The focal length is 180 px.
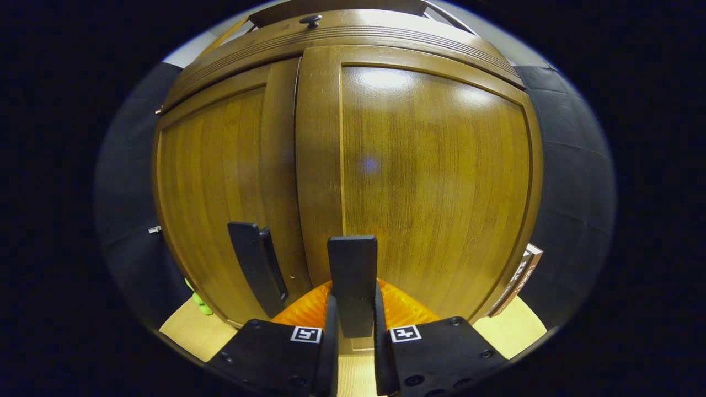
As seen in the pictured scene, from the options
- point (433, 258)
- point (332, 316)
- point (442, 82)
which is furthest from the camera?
point (433, 258)

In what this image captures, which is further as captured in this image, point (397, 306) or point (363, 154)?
point (363, 154)

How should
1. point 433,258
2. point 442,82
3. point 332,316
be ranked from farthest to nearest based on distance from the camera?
point 433,258, point 442,82, point 332,316

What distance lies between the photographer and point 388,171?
0.420 ft

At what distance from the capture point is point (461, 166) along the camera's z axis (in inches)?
4.90

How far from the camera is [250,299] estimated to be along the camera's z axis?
184 millimetres

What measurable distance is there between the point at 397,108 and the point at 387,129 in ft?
0.074

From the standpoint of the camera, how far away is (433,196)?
0.132 meters

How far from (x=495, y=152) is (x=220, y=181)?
26.6 centimetres

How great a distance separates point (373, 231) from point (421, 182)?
0.192 feet

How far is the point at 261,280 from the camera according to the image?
12.5 centimetres

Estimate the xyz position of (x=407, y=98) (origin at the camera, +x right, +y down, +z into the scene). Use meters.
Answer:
(0.042, -0.093, 0.111)

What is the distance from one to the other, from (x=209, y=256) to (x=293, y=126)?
0.211 m

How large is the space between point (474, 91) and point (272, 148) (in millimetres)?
192

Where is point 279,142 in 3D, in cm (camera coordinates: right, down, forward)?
(-6.0, -5.6, 12.7)

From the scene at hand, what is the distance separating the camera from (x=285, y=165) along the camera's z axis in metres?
0.132

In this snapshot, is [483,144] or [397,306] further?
[483,144]

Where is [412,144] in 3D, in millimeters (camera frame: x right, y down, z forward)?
(44, -50, 122)

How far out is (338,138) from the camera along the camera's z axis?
0.390 ft

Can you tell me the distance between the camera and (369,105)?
0.376 ft

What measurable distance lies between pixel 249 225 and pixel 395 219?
0.375 ft

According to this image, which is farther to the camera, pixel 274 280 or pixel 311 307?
pixel 274 280

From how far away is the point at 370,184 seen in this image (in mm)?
132
